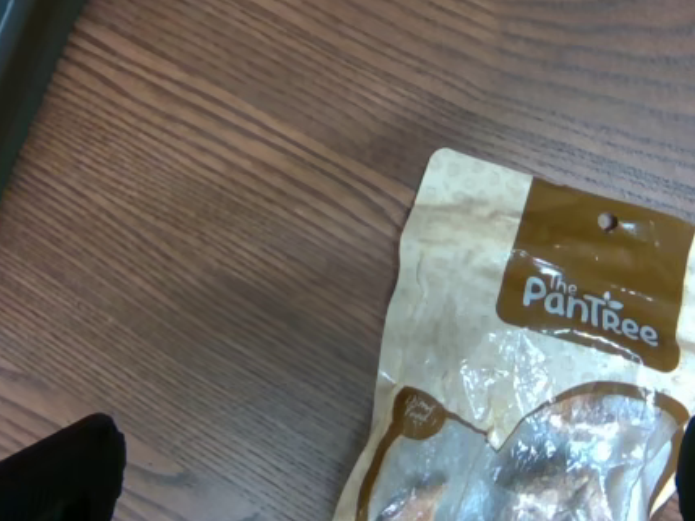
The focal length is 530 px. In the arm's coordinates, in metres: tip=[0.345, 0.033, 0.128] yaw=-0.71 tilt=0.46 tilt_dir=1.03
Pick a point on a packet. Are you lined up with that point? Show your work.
Packet: pixel (590, 316)
Spot straight below the gripper: (414, 342)
Error right in the image: about 0.067 m
Error up in the image: about 0.013 m
Image right, in the arm's axes = (cos(yaw), sin(yaw)) = (cos(-0.71), sin(-0.71)) = (0.758, -0.652)
Image up, in the arm's axes = (-sin(yaw), cos(yaw)) = (0.652, 0.758)
Move = error right * image right + error up * image up = 0.067 * (0.758, -0.652) + 0.013 * (0.652, 0.758) = (0.059, -0.034) m
Target = tip + move = (0.345, 0.033) + (0.059, -0.034) = (0.404, -0.001) m
Length of the move = sqrt(0.059^2 + (-0.034)^2) = 0.068 m
Lined up (within 0.02 m)? 0.068 >= 0.02, so no
